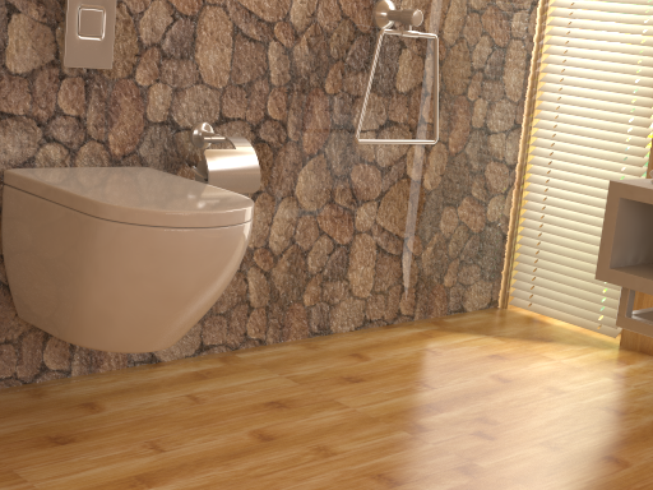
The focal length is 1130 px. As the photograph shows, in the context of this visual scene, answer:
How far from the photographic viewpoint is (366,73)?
3124mm

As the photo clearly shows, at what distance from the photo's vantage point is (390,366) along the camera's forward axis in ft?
10.0

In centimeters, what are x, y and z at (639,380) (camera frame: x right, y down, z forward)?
(88, 38, 314)

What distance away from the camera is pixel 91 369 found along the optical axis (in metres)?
2.72

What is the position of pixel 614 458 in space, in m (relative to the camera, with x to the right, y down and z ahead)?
(0.65, 0.48, 2.53)

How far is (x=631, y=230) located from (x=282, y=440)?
1.14 m

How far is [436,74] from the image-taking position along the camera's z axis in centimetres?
315

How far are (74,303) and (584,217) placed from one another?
1.84 meters

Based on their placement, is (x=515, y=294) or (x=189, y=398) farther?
(x=515, y=294)

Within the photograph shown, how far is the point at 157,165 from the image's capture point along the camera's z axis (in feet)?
8.94

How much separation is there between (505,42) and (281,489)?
182 cm

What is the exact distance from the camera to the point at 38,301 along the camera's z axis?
2.43m

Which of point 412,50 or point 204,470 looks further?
point 412,50

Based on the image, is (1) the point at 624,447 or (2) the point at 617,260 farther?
(2) the point at 617,260

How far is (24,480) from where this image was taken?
215 centimetres

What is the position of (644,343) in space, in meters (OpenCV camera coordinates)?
(0.98, 0.30, 3.42)

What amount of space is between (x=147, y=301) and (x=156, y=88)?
0.64 meters

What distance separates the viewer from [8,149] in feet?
8.06

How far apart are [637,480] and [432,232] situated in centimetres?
123

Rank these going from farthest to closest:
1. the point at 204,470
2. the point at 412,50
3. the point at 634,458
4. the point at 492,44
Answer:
the point at 492,44, the point at 412,50, the point at 634,458, the point at 204,470

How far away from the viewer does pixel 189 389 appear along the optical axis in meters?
2.72

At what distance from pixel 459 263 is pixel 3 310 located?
1548mm

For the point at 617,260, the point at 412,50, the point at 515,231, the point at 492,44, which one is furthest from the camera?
the point at 515,231
